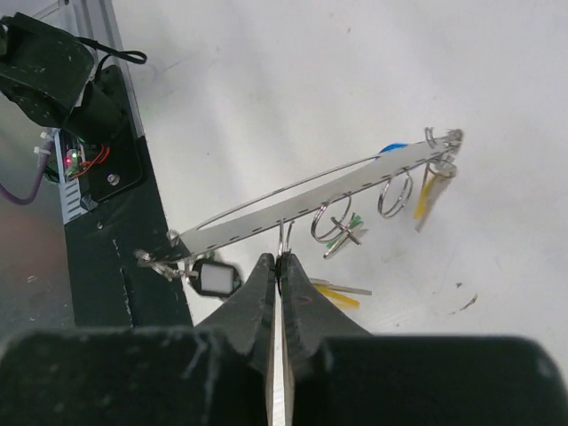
Depth to point (332,265), please. (Unit: inches) Just the number.
13.7
How much further away from here is point (437,77) than point (351,302) in inches? Just the number.
2.3
Does point (227,322) or point (144,194) sit farther from the camera?
point (144,194)
Quick check: how far is point (468,91) from point (227,322) in inches? Just the number.
14.9
